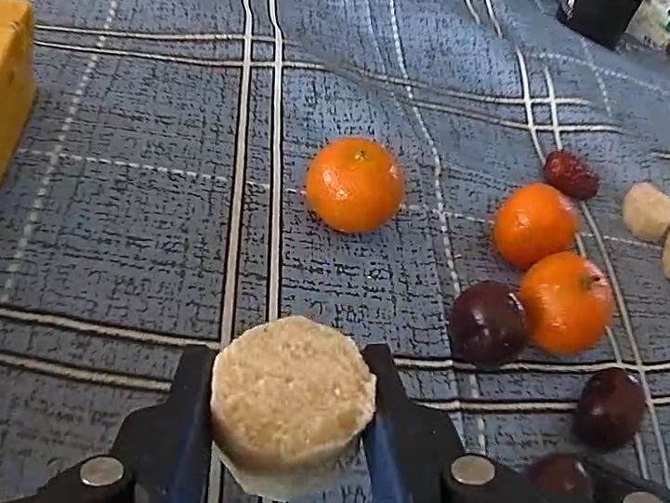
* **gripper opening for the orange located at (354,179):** 1.3 in
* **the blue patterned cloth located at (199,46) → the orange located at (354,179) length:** 4.5 in
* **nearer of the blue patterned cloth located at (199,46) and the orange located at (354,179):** The orange
